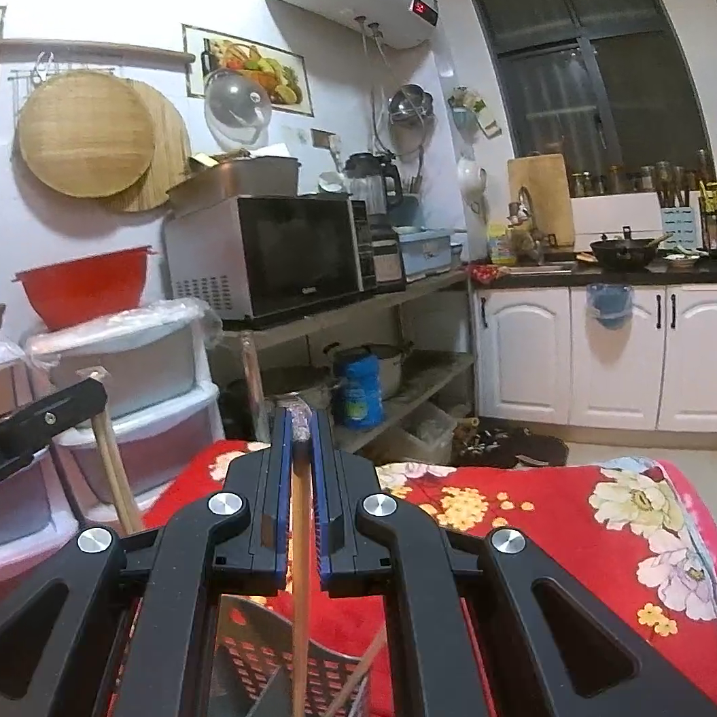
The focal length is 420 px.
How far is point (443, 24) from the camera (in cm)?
186.4
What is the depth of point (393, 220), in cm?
151.3
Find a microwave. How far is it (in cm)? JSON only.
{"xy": [268, 261], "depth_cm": 88.8}
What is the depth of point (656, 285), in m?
1.10
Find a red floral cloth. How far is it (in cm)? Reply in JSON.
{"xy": [618, 531], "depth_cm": 32.6}
